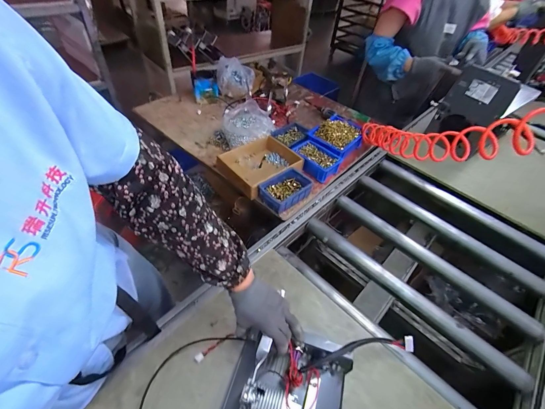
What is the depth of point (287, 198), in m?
0.761
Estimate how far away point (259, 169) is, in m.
0.825
